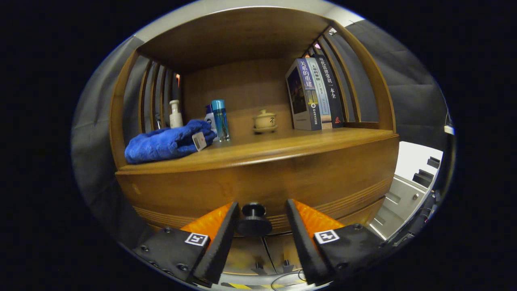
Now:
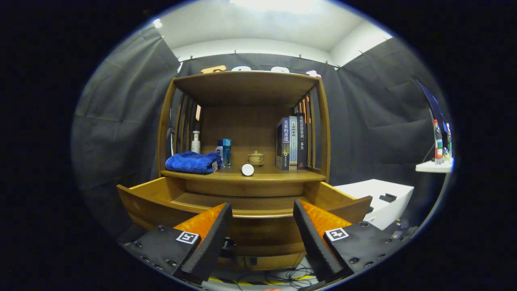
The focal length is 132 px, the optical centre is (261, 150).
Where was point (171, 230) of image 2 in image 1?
on the gripper
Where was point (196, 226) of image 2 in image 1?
on the gripper
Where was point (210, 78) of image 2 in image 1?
[179, 30]
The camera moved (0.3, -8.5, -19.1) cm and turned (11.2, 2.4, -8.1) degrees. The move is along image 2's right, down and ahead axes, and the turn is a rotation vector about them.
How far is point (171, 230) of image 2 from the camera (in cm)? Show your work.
Match in image 1: it moves with the camera, so can't triangulate
Depth by eye ≈ 6.5 cm
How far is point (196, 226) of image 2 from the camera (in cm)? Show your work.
Match in image 1: it moves with the camera, so can't triangulate
Depth by eye ≈ 8.7 cm
